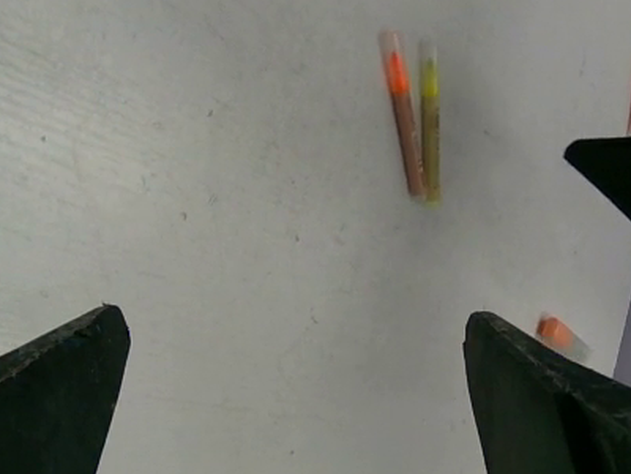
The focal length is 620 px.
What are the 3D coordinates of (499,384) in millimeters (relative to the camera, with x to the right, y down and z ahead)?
(36, 29, 119)

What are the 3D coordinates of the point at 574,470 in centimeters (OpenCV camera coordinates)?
(3.6, 3.2, 8.4)

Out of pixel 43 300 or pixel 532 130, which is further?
pixel 532 130

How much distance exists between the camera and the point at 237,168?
344mm

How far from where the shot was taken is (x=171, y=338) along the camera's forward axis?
1.073ft

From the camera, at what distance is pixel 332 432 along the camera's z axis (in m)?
0.424

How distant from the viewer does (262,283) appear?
1.202ft

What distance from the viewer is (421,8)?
17.19 inches

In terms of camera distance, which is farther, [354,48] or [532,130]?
[532,130]

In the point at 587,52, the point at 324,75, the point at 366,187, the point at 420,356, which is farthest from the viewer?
the point at 587,52

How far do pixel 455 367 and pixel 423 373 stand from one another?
0.044 meters

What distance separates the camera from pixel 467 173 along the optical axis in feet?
1.634

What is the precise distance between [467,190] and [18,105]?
0.345 meters

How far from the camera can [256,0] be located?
13.39 inches

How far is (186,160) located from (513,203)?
33.6 cm

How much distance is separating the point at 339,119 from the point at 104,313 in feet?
0.906

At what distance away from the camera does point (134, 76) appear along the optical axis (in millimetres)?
297

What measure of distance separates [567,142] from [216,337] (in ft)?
1.407

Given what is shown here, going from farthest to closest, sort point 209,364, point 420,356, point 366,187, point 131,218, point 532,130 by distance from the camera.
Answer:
point 532,130, point 420,356, point 366,187, point 209,364, point 131,218

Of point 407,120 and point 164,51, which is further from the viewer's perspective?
point 407,120

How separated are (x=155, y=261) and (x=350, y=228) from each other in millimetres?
144

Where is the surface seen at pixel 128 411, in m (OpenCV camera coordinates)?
(-0.096, 0.089, 0.314)

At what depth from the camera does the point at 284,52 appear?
358mm
